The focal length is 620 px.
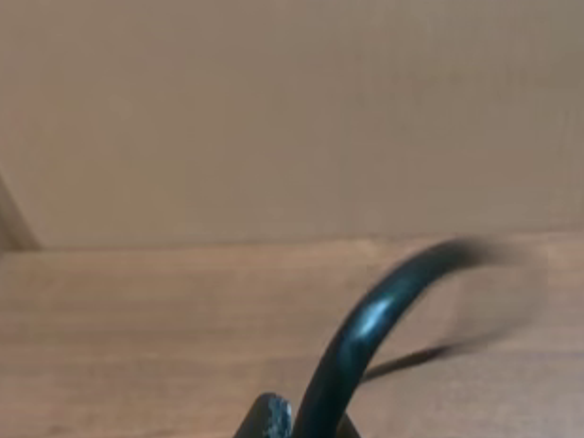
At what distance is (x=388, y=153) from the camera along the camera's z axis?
64.8 centimetres

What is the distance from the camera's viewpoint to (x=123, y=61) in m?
0.63

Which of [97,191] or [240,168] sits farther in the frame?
[97,191]

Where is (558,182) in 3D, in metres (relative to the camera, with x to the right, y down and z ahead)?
(0.279, -0.039, 0.634)

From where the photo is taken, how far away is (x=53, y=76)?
25.96 inches

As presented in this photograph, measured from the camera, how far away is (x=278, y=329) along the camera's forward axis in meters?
0.64

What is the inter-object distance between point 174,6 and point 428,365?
41.4 cm

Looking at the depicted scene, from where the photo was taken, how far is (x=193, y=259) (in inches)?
29.56

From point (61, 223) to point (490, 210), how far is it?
0.53 meters

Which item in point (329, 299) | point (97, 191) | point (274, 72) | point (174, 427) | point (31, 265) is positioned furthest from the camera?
point (31, 265)

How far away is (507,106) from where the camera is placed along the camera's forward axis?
0.59 metres

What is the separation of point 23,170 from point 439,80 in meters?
0.50

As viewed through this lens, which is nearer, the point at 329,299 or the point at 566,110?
the point at 566,110

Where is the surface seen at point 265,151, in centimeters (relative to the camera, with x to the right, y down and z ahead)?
(-2.8, -7.3, 67.3)

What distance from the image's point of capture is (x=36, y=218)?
0.80 m

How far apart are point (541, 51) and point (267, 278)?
0.37 m

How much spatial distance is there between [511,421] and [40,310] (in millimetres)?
535

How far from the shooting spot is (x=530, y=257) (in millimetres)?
645

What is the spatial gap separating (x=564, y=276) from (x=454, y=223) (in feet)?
0.43

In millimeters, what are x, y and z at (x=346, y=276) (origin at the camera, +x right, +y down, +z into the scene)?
(61, 63, 677)

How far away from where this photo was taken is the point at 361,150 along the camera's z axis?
65.0 centimetres

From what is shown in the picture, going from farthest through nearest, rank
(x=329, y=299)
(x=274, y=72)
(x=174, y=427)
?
1. (x=329, y=299)
2. (x=274, y=72)
3. (x=174, y=427)

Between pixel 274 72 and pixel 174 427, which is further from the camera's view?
pixel 274 72
